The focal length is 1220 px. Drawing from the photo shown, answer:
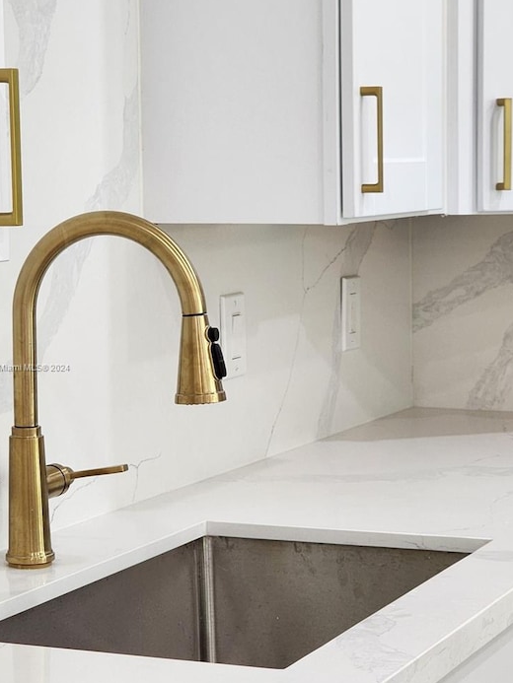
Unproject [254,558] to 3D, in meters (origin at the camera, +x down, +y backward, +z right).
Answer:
(0.27, -1.54, 0.00)

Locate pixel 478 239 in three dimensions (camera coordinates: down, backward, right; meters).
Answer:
(-0.20, -2.41, 0.44)

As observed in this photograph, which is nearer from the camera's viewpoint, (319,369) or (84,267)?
(84,267)

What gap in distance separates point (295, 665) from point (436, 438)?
114cm

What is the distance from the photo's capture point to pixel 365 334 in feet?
7.58

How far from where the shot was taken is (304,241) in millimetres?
2080

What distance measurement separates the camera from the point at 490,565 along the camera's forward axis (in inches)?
51.7

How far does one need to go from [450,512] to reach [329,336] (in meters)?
0.67

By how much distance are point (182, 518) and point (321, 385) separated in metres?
0.64

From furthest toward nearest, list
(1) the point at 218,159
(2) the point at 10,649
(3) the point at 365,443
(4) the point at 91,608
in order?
(3) the point at 365,443 → (1) the point at 218,159 → (4) the point at 91,608 → (2) the point at 10,649

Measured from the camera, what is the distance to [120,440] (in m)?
1.63

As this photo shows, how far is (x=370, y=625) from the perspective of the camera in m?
1.12

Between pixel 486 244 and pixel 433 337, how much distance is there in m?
0.22

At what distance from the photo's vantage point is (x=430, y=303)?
247 centimetres

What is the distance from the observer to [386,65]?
5.41 feet

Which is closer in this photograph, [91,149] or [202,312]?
[202,312]

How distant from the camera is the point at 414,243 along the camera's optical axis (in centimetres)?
248

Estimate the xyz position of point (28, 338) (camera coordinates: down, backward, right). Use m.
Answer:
(0.00, -1.31, -0.24)

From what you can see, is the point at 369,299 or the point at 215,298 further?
the point at 369,299

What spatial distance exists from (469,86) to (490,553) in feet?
2.77

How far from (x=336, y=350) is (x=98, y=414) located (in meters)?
0.73

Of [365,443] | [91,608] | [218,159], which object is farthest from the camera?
[365,443]

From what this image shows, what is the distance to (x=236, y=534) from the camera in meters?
1.54
